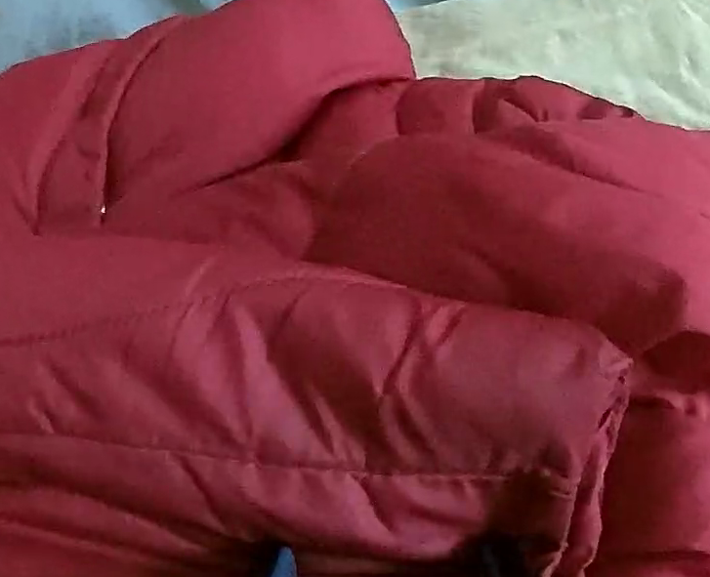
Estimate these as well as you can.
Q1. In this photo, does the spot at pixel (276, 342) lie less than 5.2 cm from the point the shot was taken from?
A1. no

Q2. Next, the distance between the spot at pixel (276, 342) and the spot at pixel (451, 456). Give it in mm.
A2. ~38 mm

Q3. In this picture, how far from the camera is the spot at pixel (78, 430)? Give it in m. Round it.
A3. I'd say 0.12 m.

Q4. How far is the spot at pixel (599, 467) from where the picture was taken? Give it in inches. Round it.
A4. It's roughly 4 in from the lens.

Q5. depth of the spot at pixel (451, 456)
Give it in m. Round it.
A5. 0.10 m, roughly.

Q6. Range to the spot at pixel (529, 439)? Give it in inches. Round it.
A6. The camera is 4 in from the spot at pixel (529, 439).

